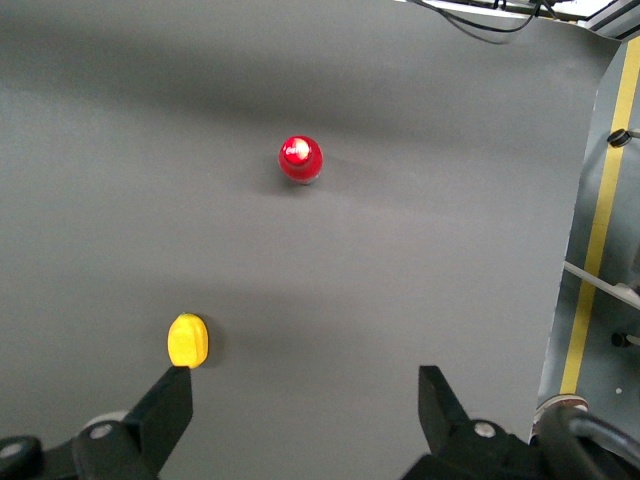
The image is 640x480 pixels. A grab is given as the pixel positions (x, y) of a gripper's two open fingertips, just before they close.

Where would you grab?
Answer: [[293, 188], [307, 119]]

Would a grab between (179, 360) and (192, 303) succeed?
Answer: Yes

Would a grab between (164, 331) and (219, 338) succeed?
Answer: Yes

